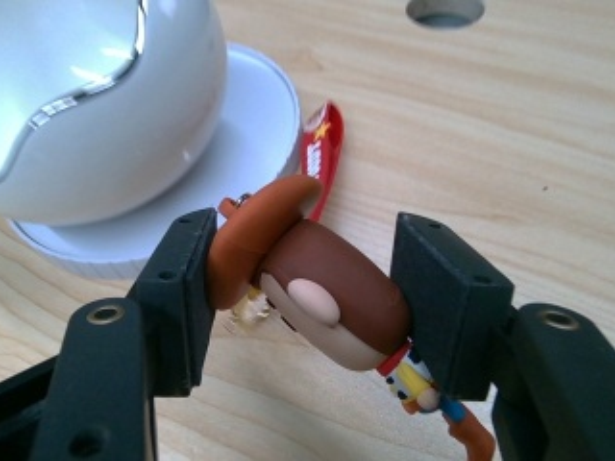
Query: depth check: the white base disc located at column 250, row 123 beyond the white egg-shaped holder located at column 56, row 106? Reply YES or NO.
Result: YES
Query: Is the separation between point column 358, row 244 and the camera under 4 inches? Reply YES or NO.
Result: NO
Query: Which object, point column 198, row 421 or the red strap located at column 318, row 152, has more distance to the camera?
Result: the red strap located at column 318, row 152
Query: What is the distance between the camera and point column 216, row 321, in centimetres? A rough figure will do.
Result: 17 centimetres
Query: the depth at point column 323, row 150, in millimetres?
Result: 208 millimetres
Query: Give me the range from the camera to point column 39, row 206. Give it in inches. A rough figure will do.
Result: 6 inches
